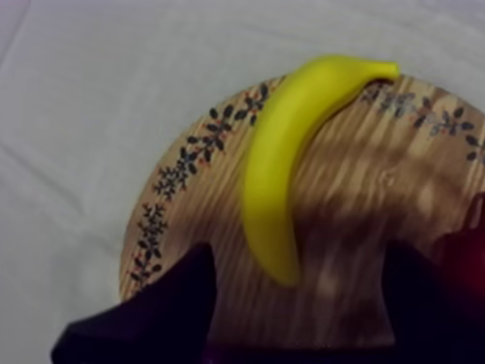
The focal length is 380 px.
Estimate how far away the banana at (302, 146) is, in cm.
23.9
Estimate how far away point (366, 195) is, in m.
0.247
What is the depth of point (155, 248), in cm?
25.7
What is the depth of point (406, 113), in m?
0.238
